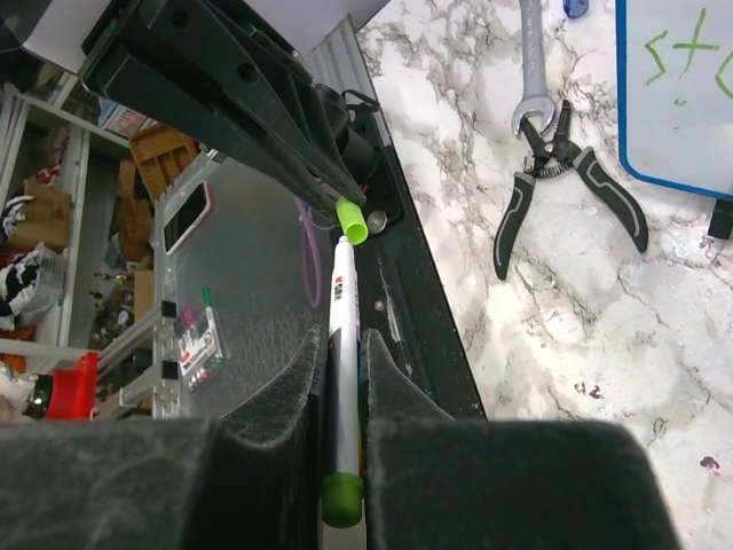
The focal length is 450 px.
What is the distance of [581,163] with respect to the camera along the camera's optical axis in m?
0.386

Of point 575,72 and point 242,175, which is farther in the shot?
point 242,175

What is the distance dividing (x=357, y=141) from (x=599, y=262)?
0.973 ft

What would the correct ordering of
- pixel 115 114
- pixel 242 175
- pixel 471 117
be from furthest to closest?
1. pixel 115 114
2. pixel 242 175
3. pixel 471 117

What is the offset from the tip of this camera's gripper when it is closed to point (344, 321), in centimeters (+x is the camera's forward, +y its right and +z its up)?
(-0.1, -0.3, 0.5)

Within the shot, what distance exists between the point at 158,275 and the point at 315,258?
0.459m

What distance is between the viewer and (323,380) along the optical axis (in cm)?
10.3

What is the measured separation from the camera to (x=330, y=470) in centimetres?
9.1

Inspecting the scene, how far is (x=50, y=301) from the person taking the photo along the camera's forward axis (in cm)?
186.7

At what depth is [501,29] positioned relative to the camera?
493 millimetres

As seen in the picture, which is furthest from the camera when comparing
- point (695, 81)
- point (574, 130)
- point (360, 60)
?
point (360, 60)

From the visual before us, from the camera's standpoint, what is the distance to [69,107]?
2.264 m

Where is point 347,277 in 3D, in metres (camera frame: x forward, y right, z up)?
(0.171, -0.008, 0.000)

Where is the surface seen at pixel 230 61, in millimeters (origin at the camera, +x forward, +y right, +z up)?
(191, -60, 93)

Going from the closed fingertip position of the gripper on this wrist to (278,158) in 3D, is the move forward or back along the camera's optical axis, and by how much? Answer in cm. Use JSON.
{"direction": "forward", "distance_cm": 7.1}

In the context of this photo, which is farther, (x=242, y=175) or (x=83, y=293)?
(x=83, y=293)

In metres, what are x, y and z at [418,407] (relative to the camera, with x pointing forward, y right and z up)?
(0.083, 0.009, -0.024)

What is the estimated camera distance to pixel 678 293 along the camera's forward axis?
32.5 centimetres

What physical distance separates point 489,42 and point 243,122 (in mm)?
395

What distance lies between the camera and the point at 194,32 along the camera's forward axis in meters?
0.181

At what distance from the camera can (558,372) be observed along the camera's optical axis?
0.366 m

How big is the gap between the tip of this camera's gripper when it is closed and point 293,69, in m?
0.163

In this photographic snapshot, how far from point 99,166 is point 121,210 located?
382 millimetres

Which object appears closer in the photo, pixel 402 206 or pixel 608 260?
pixel 608 260

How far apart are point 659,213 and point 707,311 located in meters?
0.082

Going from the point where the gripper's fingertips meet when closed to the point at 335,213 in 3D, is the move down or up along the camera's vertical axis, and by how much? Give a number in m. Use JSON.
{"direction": "up", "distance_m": 0.053}

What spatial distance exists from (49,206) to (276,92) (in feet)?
7.669
